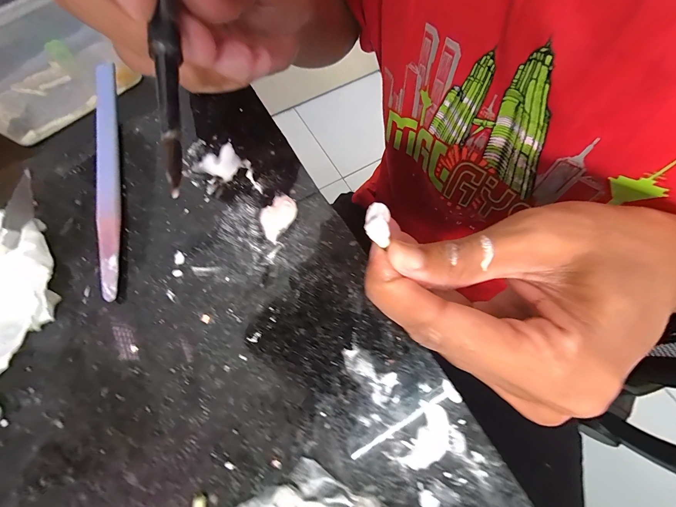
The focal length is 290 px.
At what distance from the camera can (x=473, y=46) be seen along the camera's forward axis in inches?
6.69

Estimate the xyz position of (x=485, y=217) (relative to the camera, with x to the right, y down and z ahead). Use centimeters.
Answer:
(12.8, -3.1, 25.6)

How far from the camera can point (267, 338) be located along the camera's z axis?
0.368 ft

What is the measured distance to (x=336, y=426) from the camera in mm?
101

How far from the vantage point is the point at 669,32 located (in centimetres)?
11.1

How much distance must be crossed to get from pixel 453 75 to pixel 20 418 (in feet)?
0.891

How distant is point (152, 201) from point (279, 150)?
64 mm

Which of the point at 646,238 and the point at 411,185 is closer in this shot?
the point at 646,238

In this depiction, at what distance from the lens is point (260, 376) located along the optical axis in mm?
107

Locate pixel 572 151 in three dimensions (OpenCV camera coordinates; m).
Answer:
(0.129, -0.056, 0.162)

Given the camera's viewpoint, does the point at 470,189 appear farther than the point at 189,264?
Yes

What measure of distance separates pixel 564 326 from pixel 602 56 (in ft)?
0.401

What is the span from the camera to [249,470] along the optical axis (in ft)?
0.316

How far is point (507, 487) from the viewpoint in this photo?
0.093 m

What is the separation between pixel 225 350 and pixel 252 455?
36 mm

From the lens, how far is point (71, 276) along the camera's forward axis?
12.2 centimetres

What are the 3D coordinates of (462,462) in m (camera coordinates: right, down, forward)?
(0.041, 0.069, 0.096)

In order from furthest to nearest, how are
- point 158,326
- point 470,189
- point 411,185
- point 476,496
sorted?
point 411,185 → point 470,189 → point 158,326 → point 476,496

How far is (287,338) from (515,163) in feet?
0.604

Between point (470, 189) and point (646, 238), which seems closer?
point (646, 238)

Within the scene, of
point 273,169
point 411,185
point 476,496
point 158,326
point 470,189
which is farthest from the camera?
point 411,185

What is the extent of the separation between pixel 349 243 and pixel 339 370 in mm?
51

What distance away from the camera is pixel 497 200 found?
231 millimetres
